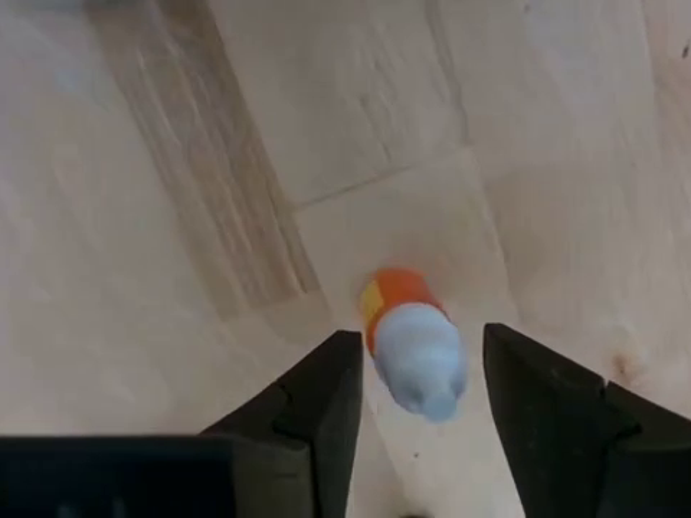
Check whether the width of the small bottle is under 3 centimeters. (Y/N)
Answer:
Y
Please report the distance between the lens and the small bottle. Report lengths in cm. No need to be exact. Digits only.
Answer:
10
